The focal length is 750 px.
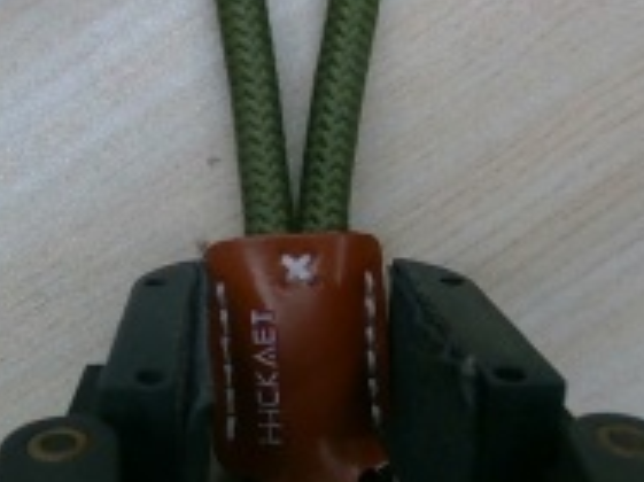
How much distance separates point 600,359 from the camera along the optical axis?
120mm

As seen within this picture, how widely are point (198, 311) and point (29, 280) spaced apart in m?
0.04

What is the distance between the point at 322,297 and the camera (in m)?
0.09

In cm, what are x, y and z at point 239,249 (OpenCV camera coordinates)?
(-1.0, 0.1, 8.7)

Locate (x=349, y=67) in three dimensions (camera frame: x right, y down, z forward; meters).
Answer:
(0.004, -0.025, 0.109)

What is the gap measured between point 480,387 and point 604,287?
0.06 meters

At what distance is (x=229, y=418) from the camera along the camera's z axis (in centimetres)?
8.9

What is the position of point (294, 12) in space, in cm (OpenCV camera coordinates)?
(-0.4, -3.4, 11.4)

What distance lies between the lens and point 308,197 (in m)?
0.09

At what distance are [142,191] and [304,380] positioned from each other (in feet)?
0.14

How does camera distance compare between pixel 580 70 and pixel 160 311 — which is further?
pixel 580 70

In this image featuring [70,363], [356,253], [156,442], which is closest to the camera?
[156,442]

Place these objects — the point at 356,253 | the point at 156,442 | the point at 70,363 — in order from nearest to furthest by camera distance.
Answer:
the point at 156,442 → the point at 356,253 → the point at 70,363

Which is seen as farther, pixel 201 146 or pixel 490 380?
pixel 201 146

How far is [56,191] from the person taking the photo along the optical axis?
10.9 centimetres

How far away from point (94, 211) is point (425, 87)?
5.3 centimetres

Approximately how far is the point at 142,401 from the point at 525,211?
0.07 m

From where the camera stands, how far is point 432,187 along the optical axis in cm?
11.7

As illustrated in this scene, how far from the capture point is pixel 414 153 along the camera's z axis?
116mm

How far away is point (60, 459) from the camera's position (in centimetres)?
6.2

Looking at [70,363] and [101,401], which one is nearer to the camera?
[101,401]

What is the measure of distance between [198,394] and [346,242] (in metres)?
0.03

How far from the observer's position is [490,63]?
0.12 meters
